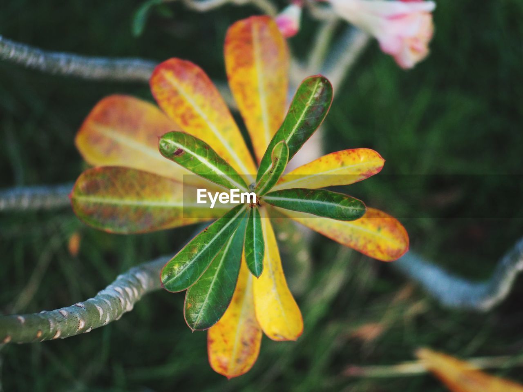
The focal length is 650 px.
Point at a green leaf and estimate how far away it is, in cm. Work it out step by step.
Location: (215, 285)
Edge pixels: (193, 330), (246, 220)
Apparent size = √((246 - 193)² + (330 - 220)²) = 122 px
Actual size ≈ 6.3 cm
Depth = focal length × actual size / apparent size = 650 × 6.3 / 122 = 33.6 cm
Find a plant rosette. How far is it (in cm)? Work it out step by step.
Location: (225, 165)
Edge pixels: (162, 63), (300, 333)
Apparent size = √((300 - 162)² + (333 - 63)²) = 303 px
Actual size ≈ 17.0 cm
Depth = focal length × actual size / apparent size = 650 × 17.0 / 303 = 36.5 cm
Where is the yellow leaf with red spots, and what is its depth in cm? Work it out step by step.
Location: (134, 201)
Edge pixels: (72, 192), (225, 212)
Apparent size = √((225 - 72)² + (212 - 192)²) = 154 px
Actual size ≈ 8.8 cm
Depth = focal length × actual size / apparent size = 650 × 8.8 / 154 = 37.1 cm
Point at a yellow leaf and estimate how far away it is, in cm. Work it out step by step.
Location: (258, 76)
Edge pixels: (253, 16), (260, 158)
Apparent size = √((260 - 253)² + (158 - 16)²) = 142 px
Actual size ≈ 8.6 cm
Depth = focal length × actual size / apparent size = 650 × 8.6 / 142 = 39.4 cm
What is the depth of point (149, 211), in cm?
37.2
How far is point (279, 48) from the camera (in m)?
0.388
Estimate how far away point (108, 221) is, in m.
0.364
